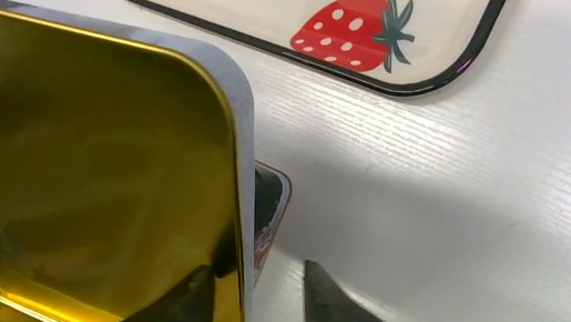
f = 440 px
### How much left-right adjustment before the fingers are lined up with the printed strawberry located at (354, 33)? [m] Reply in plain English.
About 0.061 m to the right.

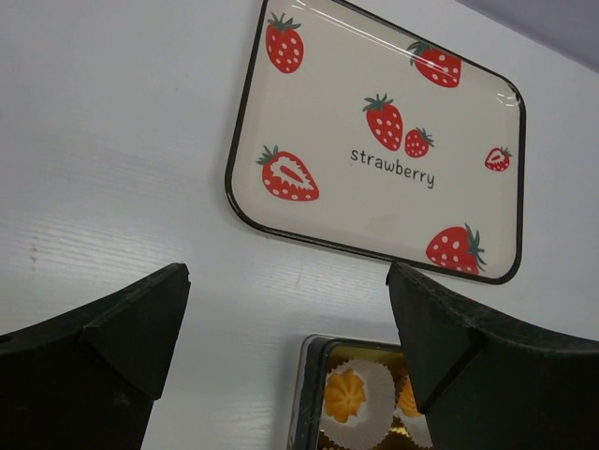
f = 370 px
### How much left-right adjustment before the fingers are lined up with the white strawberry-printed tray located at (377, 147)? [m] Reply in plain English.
About 0.088 m to the right.

